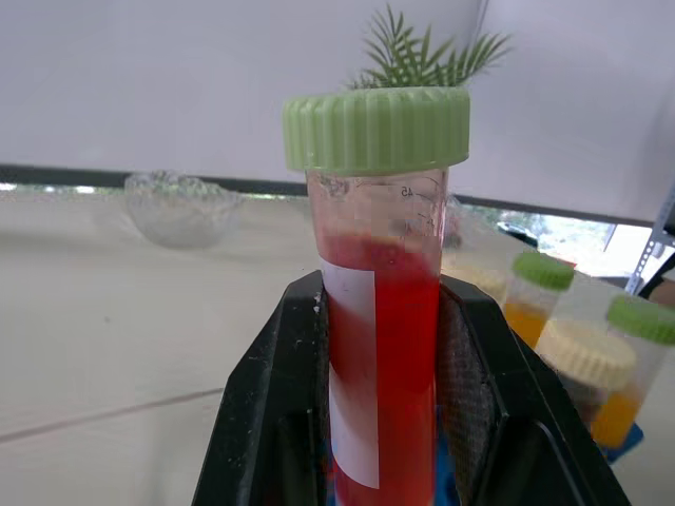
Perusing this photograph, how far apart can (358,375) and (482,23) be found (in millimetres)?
901

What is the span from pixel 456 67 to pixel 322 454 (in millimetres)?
580

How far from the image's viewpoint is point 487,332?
7.1cm

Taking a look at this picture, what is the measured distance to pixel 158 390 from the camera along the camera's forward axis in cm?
24.6

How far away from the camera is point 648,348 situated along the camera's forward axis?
0.659 feet

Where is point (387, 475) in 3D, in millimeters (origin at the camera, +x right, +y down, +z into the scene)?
(11, 49, 92)

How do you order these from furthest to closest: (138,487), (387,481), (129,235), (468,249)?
(468,249), (129,235), (138,487), (387,481)

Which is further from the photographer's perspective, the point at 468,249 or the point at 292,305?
the point at 468,249

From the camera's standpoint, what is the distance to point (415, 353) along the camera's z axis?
8.3cm

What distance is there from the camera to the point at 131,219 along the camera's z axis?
0.469m

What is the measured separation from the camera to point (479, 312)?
0.075 meters

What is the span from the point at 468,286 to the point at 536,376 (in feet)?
0.088

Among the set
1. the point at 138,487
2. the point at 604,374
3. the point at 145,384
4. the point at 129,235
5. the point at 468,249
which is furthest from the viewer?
the point at 468,249

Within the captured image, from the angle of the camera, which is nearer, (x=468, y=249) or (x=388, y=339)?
(x=388, y=339)

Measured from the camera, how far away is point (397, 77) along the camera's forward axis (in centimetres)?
49.9

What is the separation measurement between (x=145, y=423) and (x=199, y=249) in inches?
9.51

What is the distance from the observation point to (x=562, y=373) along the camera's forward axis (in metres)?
0.160

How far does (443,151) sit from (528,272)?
19.8 cm

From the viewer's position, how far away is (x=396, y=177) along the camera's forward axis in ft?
0.233

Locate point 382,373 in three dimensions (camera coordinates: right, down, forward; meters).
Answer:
(0.009, 0.024, 0.083)

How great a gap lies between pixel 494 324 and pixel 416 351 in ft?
0.056

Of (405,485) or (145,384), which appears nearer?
(405,485)

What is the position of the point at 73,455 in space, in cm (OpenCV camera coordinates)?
(-12.7, 9.7, 19.7)
